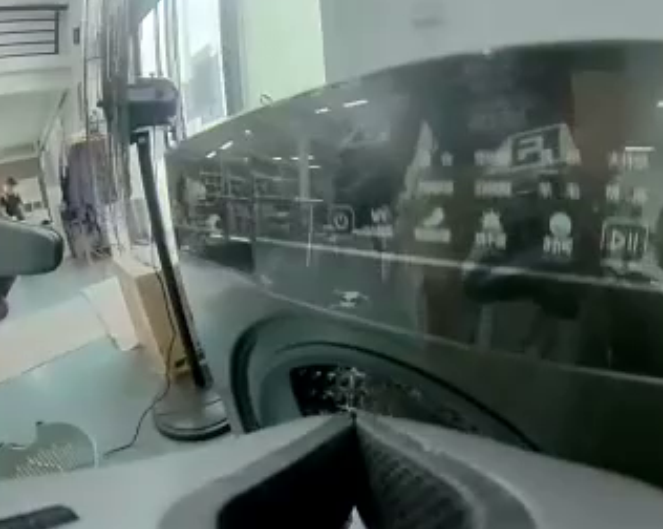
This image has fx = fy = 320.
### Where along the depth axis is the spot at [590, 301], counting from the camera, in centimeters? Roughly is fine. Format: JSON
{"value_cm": 11}

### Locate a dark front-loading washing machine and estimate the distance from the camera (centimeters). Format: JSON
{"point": [525, 234], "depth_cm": 12}

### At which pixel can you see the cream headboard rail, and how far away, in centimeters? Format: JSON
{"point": null, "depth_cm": null}

